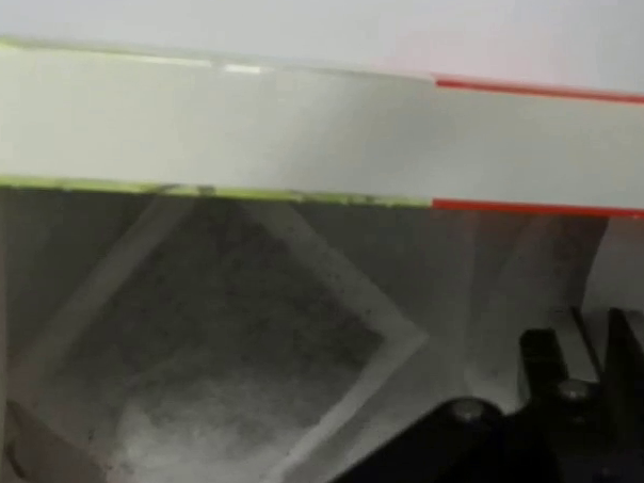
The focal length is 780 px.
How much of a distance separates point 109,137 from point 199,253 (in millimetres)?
69

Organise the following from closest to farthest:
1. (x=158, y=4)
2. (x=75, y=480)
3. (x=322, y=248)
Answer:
(x=322, y=248) < (x=75, y=480) < (x=158, y=4)

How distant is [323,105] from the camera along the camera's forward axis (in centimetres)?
12.3

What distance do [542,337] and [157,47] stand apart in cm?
15.1

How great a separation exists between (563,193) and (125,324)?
115 millimetres

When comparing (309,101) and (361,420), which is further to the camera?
(361,420)

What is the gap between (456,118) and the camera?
0.123 meters

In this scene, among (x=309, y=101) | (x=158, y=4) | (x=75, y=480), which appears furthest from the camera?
(x=158, y=4)

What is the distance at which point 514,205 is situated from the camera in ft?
0.414

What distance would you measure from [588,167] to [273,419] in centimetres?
10.5

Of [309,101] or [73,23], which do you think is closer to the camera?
[309,101]

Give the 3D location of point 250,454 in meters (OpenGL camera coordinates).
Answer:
(-0.017, -0.052, -0.196)

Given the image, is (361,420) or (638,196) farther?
(361,420)

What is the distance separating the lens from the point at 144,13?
246mm

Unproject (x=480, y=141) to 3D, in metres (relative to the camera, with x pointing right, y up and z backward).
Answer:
(0.025, 0.016, -0.124)

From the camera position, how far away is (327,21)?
0.247m

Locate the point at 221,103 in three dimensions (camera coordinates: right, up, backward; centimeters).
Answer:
(-1.4, 2.1, -12.2)

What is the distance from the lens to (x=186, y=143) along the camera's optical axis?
0.405ft

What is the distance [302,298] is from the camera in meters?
0.188

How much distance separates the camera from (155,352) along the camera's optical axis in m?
0.196

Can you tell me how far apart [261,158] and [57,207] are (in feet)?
0.288

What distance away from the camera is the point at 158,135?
4.85 inches

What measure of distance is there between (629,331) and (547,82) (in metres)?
0.128
